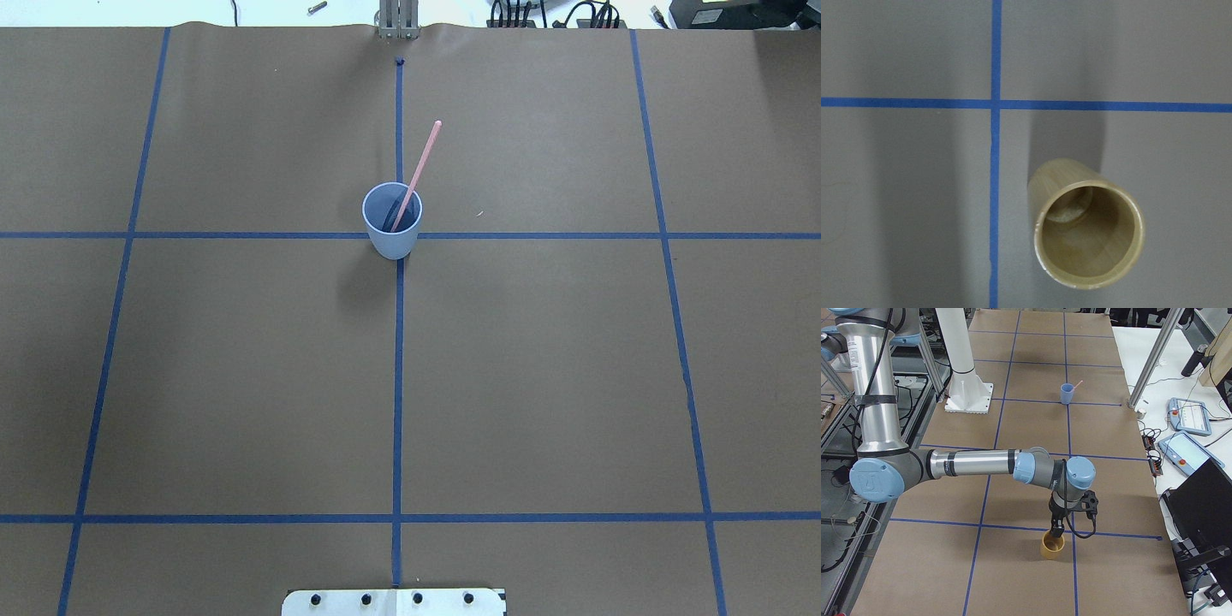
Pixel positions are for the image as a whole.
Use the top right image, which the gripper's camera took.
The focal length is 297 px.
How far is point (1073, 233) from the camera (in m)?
0.31
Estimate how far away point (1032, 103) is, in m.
0.33
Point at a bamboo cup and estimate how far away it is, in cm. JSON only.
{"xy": [1087, 234], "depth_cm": 29.4}
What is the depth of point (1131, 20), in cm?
32.1
